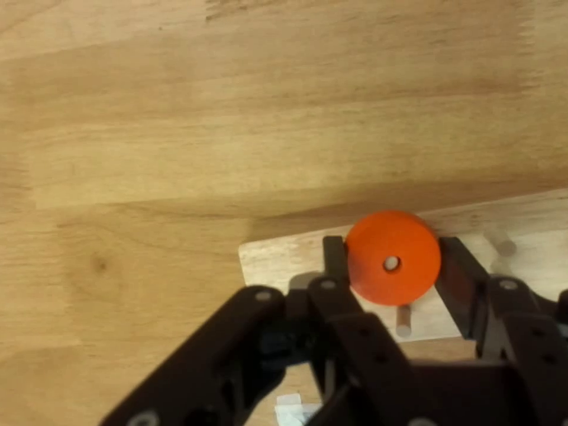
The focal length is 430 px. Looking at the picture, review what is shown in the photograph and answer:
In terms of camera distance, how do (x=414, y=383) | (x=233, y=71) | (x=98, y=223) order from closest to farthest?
(x=414, y=383), (x=233, y=71), (x=98, y=223)

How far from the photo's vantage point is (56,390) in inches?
10.14

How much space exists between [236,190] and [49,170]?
4.10 inches

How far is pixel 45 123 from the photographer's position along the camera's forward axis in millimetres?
232

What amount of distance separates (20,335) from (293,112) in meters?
0.203

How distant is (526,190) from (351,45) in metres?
0.094

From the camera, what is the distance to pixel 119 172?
0.736ft

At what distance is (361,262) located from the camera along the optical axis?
0.520 feet

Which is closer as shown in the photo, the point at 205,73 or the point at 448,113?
the point at 448,113

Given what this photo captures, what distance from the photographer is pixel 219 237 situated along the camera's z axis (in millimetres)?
214

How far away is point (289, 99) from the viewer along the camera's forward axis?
7.64 inches

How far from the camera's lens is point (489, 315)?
11.3 cm

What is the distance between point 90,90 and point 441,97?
0.548 feet

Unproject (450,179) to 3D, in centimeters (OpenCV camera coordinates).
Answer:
(7.0, -1.4, 18.0)

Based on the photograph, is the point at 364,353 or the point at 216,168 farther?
the point at 216,168

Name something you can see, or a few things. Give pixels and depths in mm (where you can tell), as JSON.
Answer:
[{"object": "orange ring", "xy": [392, 244]}, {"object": "wooden platform", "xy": [280, 254], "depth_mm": 195}]

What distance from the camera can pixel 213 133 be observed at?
0.207 m

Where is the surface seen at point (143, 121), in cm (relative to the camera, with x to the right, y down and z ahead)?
(-6.8, -4.5, 21.6)
